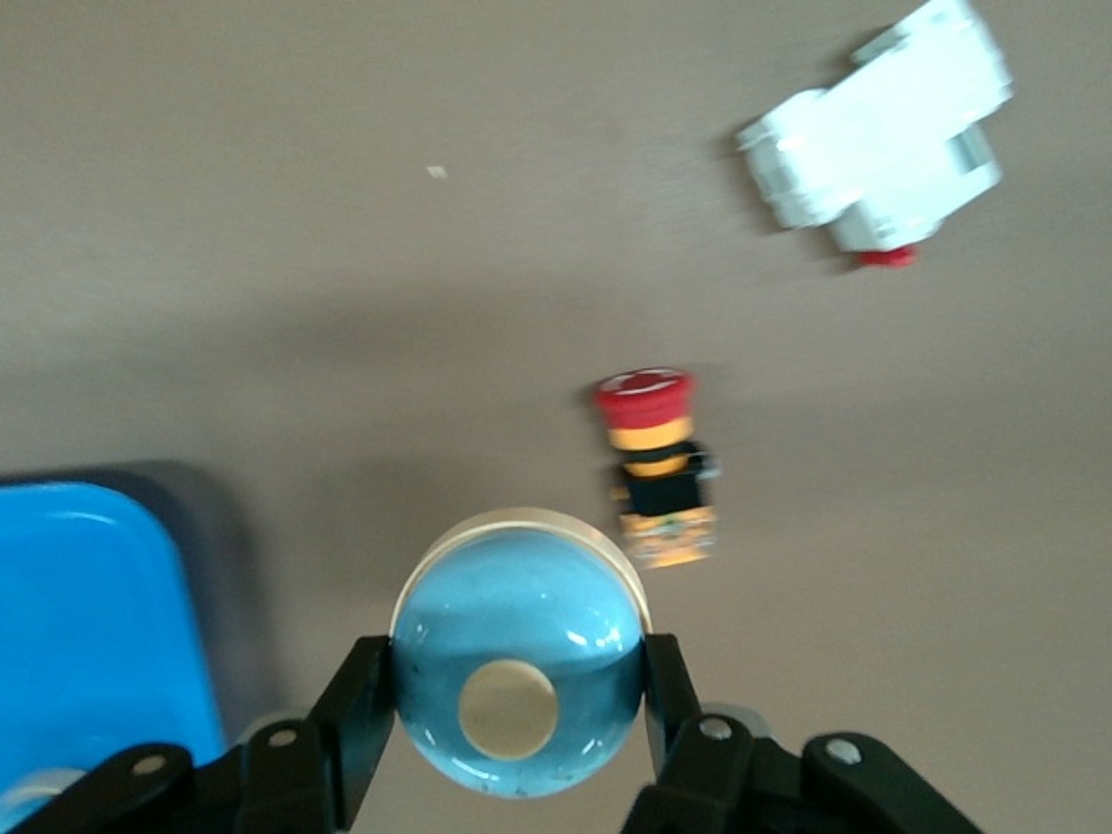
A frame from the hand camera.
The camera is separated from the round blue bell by 132 mm.
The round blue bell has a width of 54 mm.
